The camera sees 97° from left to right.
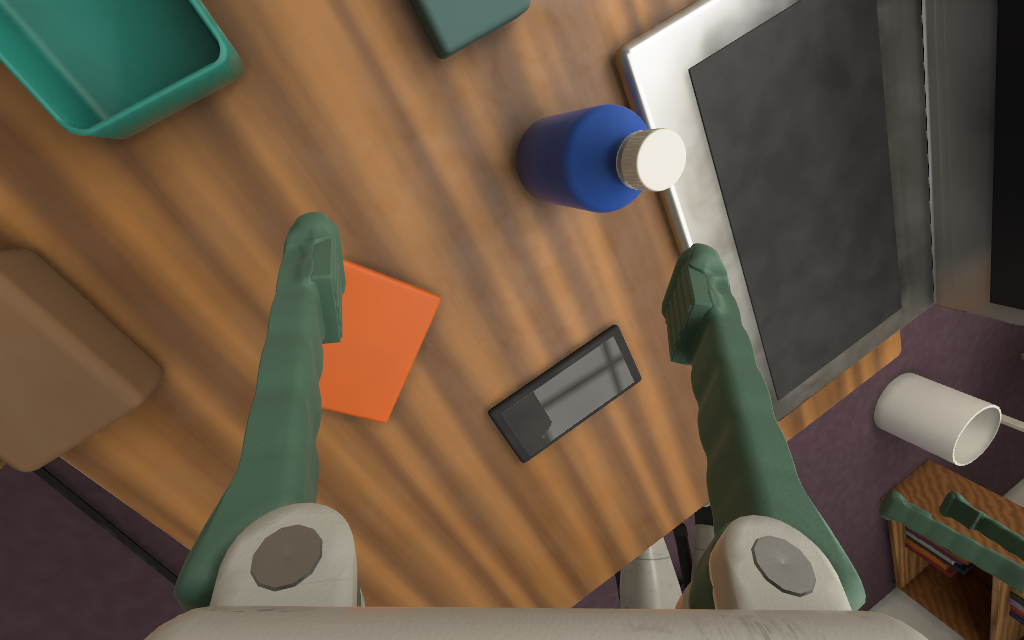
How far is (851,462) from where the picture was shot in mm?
2117

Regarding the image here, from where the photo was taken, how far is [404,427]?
397mm

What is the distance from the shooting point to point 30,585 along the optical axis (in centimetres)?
106.8

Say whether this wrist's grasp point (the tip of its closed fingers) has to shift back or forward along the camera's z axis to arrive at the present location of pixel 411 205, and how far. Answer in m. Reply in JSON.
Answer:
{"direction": "forward", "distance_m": 0.164}

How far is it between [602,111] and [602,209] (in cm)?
5.8

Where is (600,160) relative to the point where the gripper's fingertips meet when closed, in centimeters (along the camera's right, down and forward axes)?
(5.3, -7.3, 9.1)

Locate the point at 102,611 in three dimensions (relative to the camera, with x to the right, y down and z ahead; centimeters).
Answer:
(-104.0, 74.0, 114.5)

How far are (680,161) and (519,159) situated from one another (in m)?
0.136

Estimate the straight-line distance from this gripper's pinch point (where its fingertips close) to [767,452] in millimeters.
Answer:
109

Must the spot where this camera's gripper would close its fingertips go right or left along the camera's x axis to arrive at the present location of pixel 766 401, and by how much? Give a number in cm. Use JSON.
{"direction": "right", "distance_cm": 6.2}

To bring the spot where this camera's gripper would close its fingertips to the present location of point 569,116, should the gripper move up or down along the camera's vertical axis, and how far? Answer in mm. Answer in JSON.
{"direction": "up", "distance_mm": 110}

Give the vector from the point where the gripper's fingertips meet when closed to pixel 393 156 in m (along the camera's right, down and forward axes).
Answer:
(-0.085, -0.097, 0.150)

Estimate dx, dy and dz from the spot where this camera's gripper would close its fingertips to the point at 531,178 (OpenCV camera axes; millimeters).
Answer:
(15, -83, 156)

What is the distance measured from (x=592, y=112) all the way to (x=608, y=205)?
56mm

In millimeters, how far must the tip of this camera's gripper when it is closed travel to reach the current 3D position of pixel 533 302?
226

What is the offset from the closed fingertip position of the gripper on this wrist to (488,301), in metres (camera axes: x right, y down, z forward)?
(-0.020, 0.005, 0.210)

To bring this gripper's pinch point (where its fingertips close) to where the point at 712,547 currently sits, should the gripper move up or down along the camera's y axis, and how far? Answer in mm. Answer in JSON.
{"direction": "down", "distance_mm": 63}

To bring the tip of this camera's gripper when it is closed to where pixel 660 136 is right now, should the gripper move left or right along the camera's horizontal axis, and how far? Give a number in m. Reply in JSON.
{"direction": "right", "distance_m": 0.078}

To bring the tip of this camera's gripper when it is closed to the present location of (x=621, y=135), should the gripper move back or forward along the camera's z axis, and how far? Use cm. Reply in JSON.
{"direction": "forward", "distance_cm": 8.8}

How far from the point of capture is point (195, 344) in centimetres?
32.0
